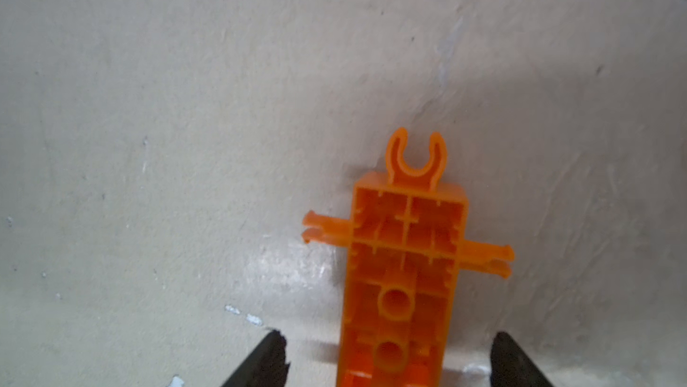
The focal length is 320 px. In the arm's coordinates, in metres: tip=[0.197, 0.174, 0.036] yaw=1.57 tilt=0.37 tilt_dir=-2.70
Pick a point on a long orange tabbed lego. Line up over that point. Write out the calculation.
Long orange tabbed lego: at (396, 289)
Where the gripper would land: (386, 351)
Error right in the image ≈ 0.003 m
Error up in the image ≈ 0.018 m
Image right, in the arm's axes = (cos(yaw), sin(yaw)) = (cos(1.57), sin(1.57)) = (0.001, 1.000)
Image up, in the arm's axes = (-sin(yaw), cos(yaw)) = (-1.000, 0.001)
Move = error right × image right + error up × image up = 0.003 × (0.001, 1.000) + 0.018 × (-1.000, 0.001) = (-0.018, 0.003) m
Goal = tip + move = (0.197, 0.174) + (-0.018, 0.003) = (0.179, 0.177) m
Distance to move = √((-0.018)² + 0.003²) = 0.018 m
Lined up before moving (within 0.02 m)? 0.018 < 0.02, so yes
